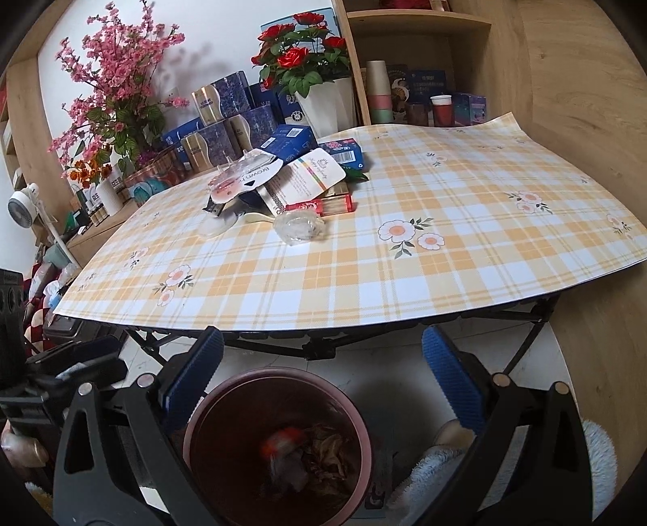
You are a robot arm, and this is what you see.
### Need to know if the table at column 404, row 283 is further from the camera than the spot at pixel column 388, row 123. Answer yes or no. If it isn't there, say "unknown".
No.

